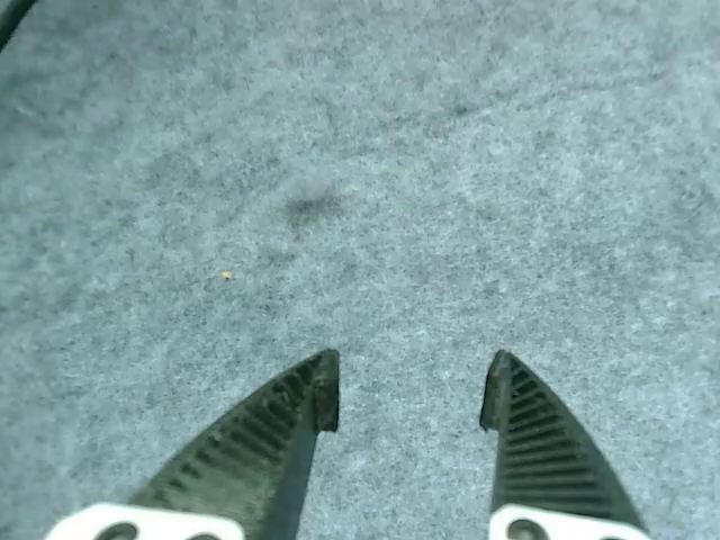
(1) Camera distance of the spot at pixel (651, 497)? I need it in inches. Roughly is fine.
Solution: 7in.
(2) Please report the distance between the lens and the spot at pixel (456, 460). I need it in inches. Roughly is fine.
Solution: 7in.
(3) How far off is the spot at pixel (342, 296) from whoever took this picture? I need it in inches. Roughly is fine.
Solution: 7in.
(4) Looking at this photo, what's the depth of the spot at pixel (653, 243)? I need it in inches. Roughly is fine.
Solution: 7in.
